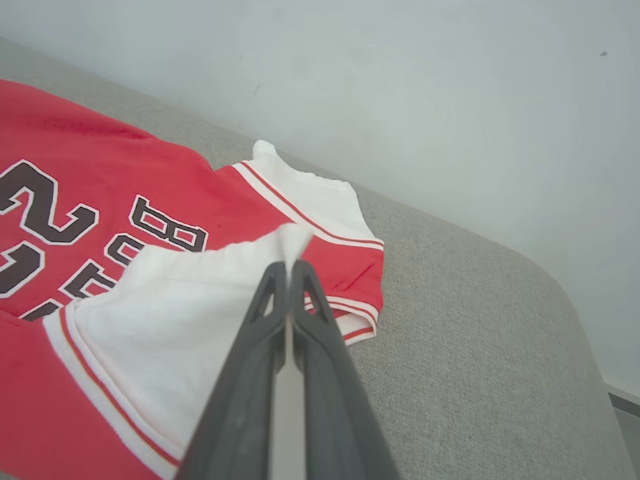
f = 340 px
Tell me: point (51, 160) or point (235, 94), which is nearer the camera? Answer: point (51, 160)
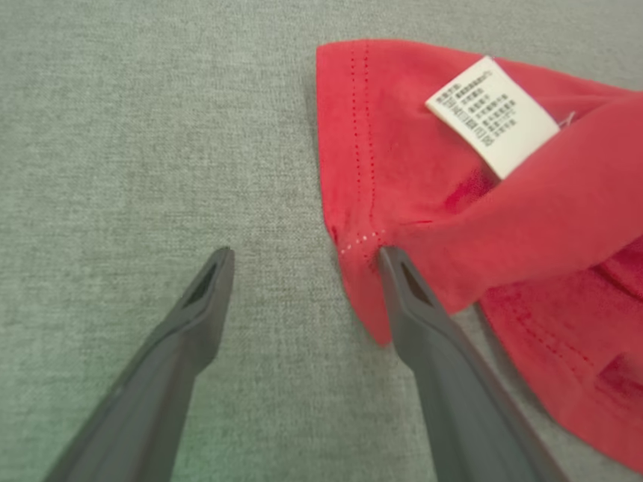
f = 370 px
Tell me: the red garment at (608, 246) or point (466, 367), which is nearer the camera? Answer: point (466, 367)
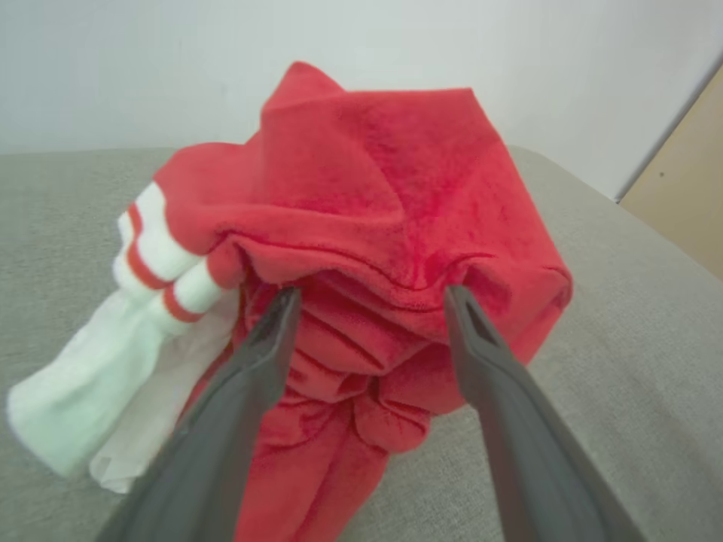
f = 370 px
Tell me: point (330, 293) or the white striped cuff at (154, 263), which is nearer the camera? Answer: white striped cuff at (154, 263)
